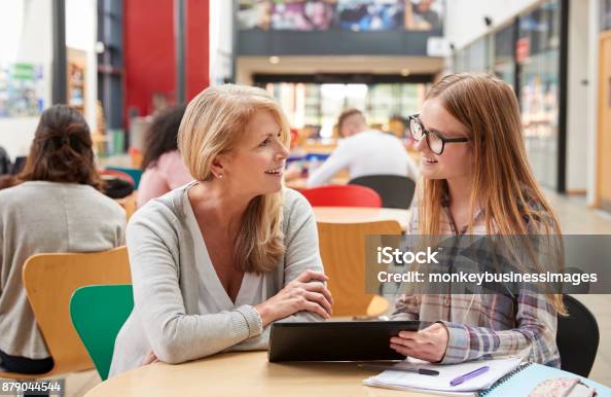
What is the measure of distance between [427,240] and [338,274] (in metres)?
1.88

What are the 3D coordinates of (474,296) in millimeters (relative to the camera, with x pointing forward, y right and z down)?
(1866, 363, 210)

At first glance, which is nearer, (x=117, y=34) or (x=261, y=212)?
(x=261, y=212)

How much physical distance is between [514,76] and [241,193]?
46.9 feet

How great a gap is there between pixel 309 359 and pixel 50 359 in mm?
1500

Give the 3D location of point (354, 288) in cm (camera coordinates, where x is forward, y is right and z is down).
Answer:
(381, 21, 39)

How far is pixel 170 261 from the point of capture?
200 centimetres

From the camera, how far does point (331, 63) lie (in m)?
26.3

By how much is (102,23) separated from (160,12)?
6.56 feet

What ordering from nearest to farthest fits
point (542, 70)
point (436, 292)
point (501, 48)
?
1. point (436, 292)
2. point (542, 70)
3. point (501, 48)

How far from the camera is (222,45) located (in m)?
19.5

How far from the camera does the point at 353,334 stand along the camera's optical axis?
1.66m

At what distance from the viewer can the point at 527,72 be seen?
14974mm

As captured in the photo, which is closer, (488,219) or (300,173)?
(488,219)

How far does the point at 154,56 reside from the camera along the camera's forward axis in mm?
22177

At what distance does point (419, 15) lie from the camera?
2420cm

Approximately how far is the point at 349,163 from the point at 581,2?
7613 millimetres

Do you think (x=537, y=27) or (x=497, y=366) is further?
(x=537, y=27)

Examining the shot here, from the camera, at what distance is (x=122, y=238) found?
3.24 meters

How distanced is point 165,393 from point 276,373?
0.75 ft

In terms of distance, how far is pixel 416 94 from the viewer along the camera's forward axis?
2932cm

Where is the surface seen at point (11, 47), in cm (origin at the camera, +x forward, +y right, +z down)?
(717, -242, -124)

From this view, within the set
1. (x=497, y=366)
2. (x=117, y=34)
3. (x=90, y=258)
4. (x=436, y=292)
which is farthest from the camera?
(x=117, y=34)
